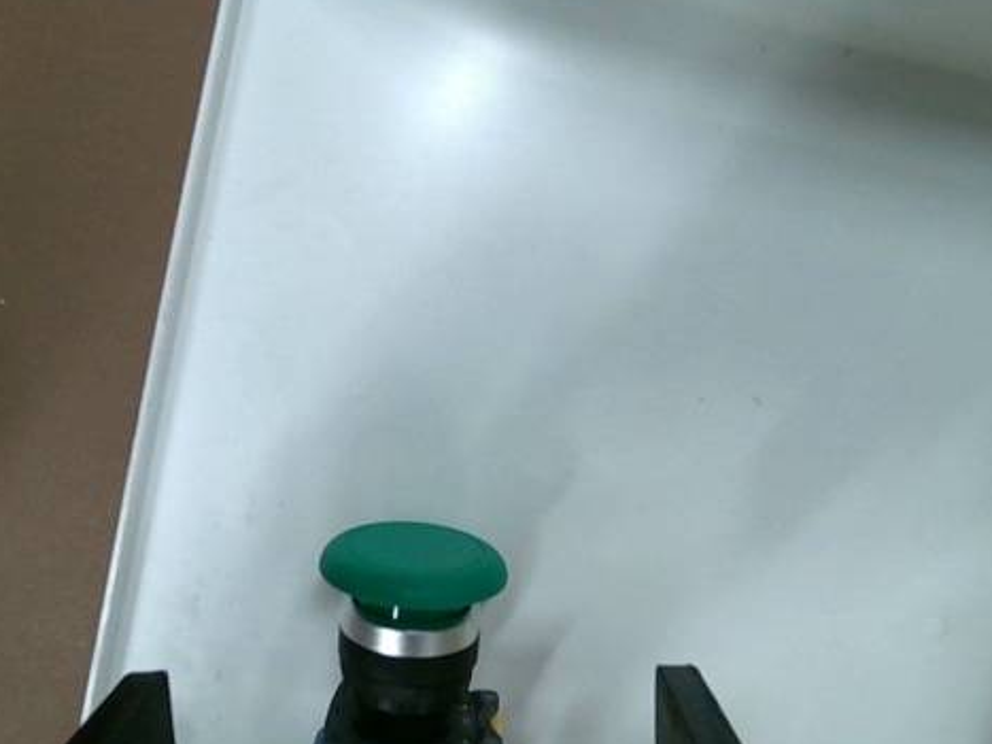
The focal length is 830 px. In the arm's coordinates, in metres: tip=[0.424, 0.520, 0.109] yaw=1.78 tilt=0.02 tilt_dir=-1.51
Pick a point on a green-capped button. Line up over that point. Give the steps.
Green-capped button: pixel (413, 572)
Where the gripper would land: (413, 683)
Error right in the image: about 0.000 m
Error up in the image: about 0.024 m
Image right, in the arm's axes = (cos(yaw), sin(yaw)) = (cos(1.78), sin(1.78)) = (-0.208, 0.978)
Image up, in the arm's axes = (-sin(yaw), cos(yaw)) = (-0.978, -0.208)
Move = error right * image right + error up * image up = 0.000 * (-0.208, 0.978) + 0.024 * (-0.978, -0.208) = (-0.023, -0.005) m
Goal = tip + move = (0.424, 0.520) + (-0.023, -0.005) = (0.401, 0.515) m
Length of the move = sqrt((-0.023)^2 + (-0.005)^2) = 0.024 m
Lined up before moving (within 0.02 m)? 0.024 >= 0.02, so no
